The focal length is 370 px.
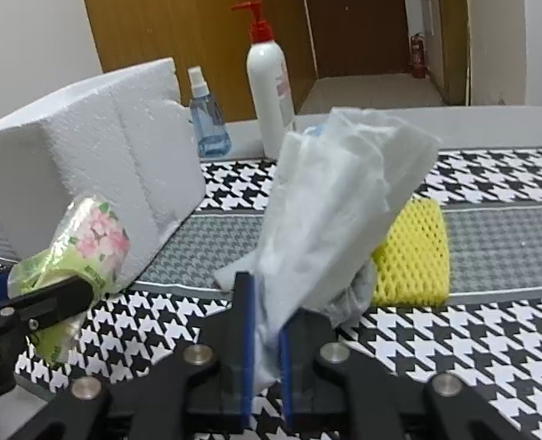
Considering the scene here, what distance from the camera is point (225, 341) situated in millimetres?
86

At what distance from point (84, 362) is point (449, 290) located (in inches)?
10.63

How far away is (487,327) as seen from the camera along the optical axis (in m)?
0.199

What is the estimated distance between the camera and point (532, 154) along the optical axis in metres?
0.355

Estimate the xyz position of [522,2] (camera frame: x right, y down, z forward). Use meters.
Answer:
(0.900, -0.738, 0.884)

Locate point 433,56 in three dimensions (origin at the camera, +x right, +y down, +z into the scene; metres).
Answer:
(1.460, -1.420, 2.790)

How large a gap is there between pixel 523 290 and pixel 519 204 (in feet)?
0.375

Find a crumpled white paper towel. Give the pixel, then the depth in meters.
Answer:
(335,200), 0.098 meters

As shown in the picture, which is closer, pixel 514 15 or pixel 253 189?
pixel 253 189

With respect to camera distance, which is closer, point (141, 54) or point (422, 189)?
point (422, 189)

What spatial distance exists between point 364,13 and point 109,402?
12.978 feet

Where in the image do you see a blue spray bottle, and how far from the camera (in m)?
(207, 117), 0.485 m

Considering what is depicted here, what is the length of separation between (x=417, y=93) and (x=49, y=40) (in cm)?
281.5

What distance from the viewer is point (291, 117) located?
449 millimetres

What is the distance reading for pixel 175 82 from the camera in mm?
342

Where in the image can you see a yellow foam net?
(412, 254)

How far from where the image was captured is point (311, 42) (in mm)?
3540

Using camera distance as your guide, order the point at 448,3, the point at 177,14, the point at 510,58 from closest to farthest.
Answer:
1. the point at 510,58
2. the point at 177,14
3. the point at 448,3

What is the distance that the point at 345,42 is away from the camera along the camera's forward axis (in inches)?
136.71

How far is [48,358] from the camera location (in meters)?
0.141
